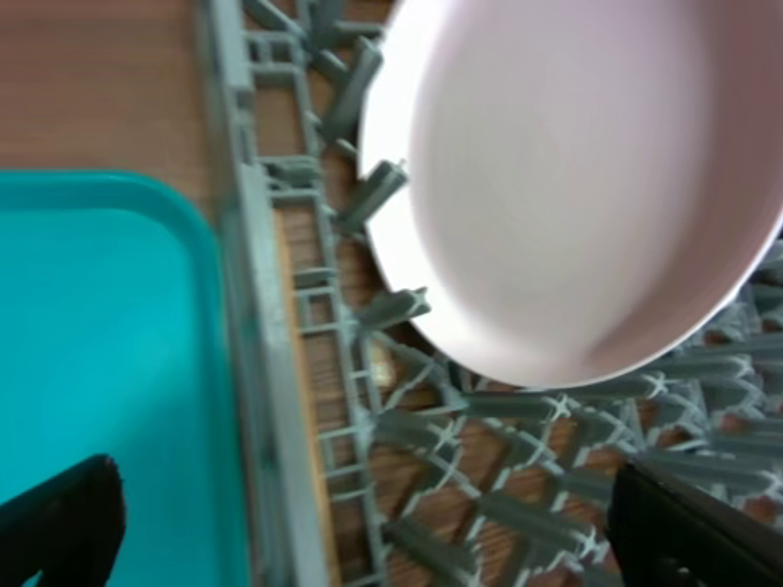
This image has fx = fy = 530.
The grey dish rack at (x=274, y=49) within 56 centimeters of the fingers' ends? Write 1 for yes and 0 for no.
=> 1
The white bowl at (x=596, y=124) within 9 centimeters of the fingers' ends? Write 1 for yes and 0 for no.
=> 0
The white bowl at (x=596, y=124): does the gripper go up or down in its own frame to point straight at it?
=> up
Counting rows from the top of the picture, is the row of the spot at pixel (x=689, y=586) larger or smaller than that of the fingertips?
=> larger
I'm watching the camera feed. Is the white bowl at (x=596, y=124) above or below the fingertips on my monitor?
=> above
